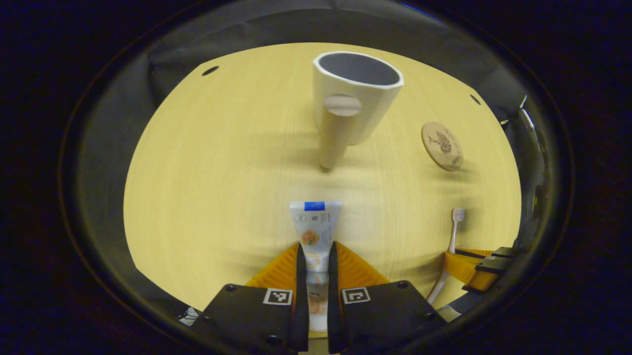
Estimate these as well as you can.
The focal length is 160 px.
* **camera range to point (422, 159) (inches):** 8
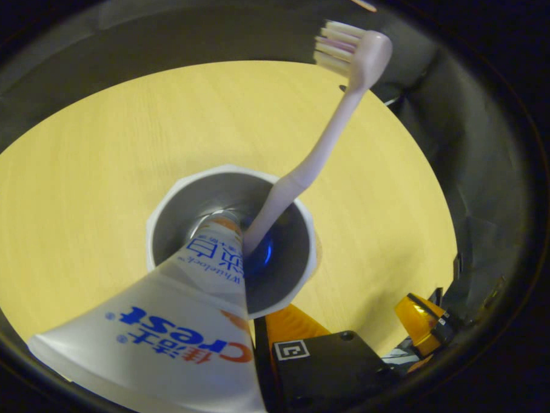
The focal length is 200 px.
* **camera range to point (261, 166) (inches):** 10
